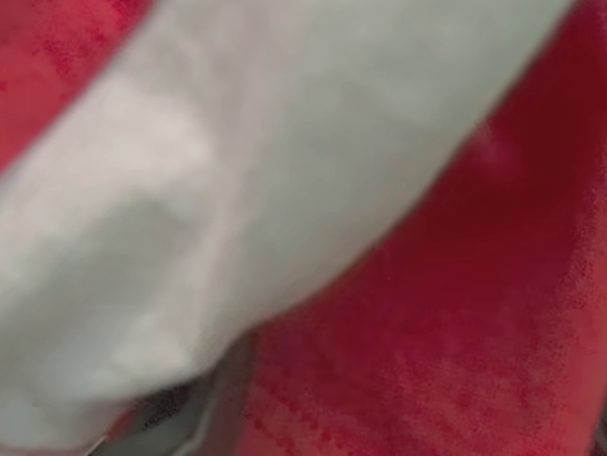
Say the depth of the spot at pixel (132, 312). 3.3 inches.
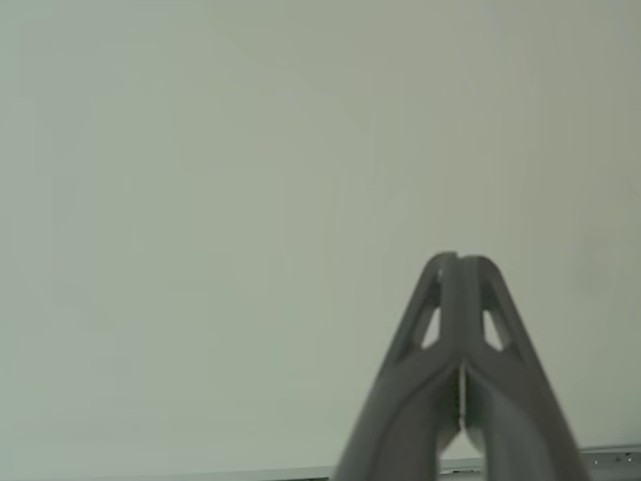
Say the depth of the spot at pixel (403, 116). 24.8 inches.
